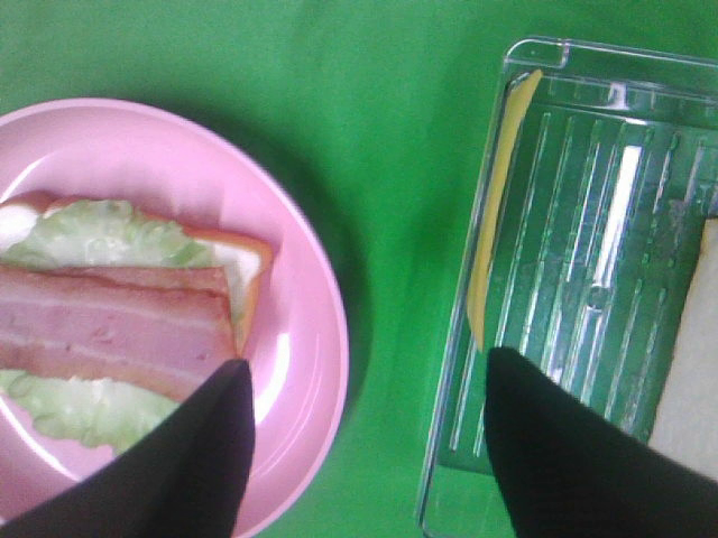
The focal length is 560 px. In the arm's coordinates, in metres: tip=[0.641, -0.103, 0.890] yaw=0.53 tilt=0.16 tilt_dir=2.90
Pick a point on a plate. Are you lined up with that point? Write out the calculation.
Plate: pixel (93, 148)
Where the gripper would land: (388, 237)
Offset right in the image ~ -0.136 m
Offset up in the image ~ 0.038 m
Image right, in the arm's axes = (cos(yaw), sin(yaw)) = (cos(0.53), sin(0.53)) = (0.863, 0.506)
Image up, in the arm's axes = (-sin(yaw), cos(yaw)) = (-0.506, 0.863)
Move = offset right * image right + offset up * image up = -0.136 * (0.863, 0.506) + 0.038 * (-0.506, 0.863) = (-0.137, -0.036) m
New position = tip + move = (0.641, -0.103) + (-0.137, -0.036) = (0.504, -0.139) m
Distance to move = sqrt((-0.137)**2 + (-0.036)**2) = 0.142 m
Lined up (within 0.02 m)? 0.142 >= 0.02, so no
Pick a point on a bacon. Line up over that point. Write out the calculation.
Bacon: pixel (88, 325)
Where the gripper would land: (388, 237)
Offset right in the image ~ -0.131 m
Offset up in the image ~ -0.037 m
Image right, in the arm's axes = (cos(yaw), sin(yaw)) = (cos(0.53), sin(0.53)) = (0.863, 0.506)
Image up, in the arm's axes = (-sin(yaw), cos(yaw)) = (-0.506, 0.863)
Move = offset right * image right + offset up * image up = -0.131 * (0.863, 0.506) + (-0.037) * (-0.506, 0.863) = (-0.094, -0.098) m
New position = tip + move = (0.641, -0.103) + (-0.094, -0.098) = (0.547, -0.201) m
Distance to move = sqrt((-0.094)**2 + (-0.098)**2) = 0.136 m
Already lined up (within 0.02 m)? 0.136 >= 0.02, so no
